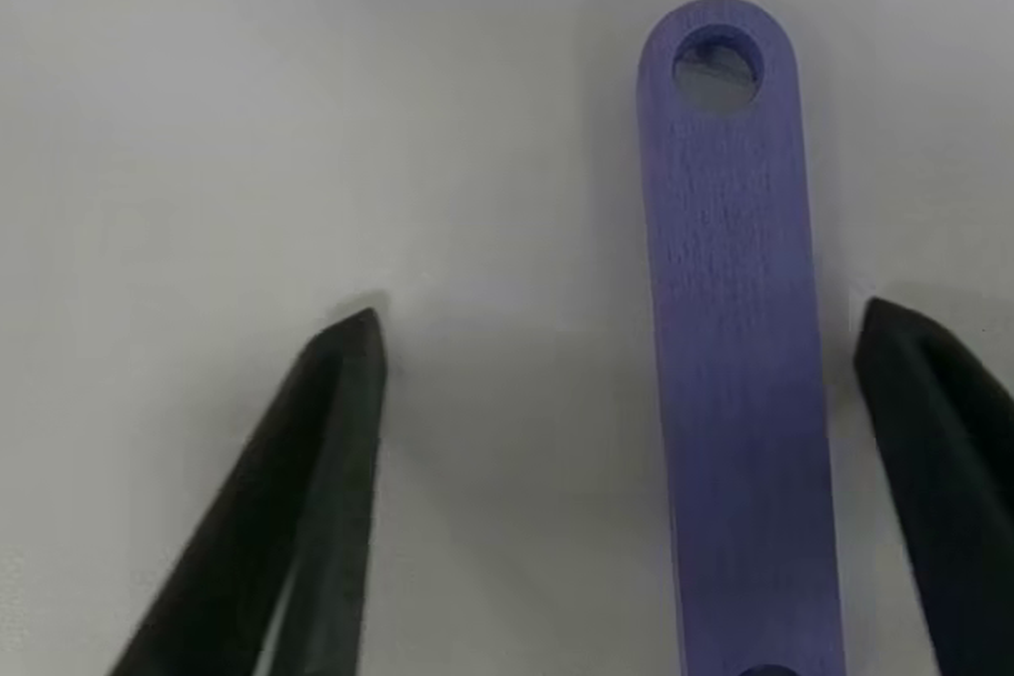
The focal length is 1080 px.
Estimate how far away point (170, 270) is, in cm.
12.3
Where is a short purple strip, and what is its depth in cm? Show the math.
Pixel: (741, 392)
Endpoints: (660, 397), (822, 384)
Apparent span = √((822 − 660)² + (397 − 384)²) = 163 px
Real span ≈ 1.7 cm
Distance from the camera = focal length × real span / apparent span = 1080 × 1.7 / 163 = 11.3 cm
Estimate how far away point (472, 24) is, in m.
0.12
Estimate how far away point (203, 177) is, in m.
0.12
